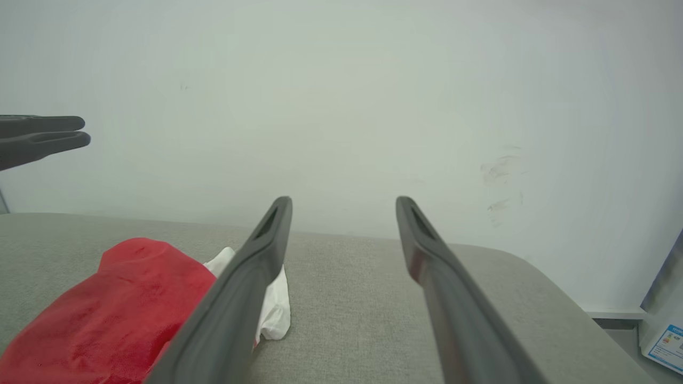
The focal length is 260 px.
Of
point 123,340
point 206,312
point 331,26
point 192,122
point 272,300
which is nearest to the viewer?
point 206,312

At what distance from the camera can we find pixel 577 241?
655 mm

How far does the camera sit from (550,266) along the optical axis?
2.237ft

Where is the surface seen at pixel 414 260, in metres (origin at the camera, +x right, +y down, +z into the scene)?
(0.024, 0.023, 0.084)

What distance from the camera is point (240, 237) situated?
45.6 cm

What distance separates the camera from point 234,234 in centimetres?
46.6

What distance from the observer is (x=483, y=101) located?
1.822ft

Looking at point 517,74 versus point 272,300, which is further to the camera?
point 517,74

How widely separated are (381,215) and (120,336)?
544 mm

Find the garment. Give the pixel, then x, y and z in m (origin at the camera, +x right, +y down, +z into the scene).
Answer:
(117, 309), at (-0.175, 0.095, 0.196)

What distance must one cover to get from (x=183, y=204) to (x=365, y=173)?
482 millimetres

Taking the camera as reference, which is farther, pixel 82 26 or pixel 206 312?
pixel 82 26

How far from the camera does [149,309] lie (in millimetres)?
203

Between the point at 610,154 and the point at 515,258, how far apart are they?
38.6cm

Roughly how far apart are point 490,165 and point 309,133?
0.425 meters

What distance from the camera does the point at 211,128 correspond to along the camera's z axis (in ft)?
1.994

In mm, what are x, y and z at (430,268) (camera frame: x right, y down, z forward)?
(26, 23, 76)

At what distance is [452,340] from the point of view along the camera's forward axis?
0.198 feet
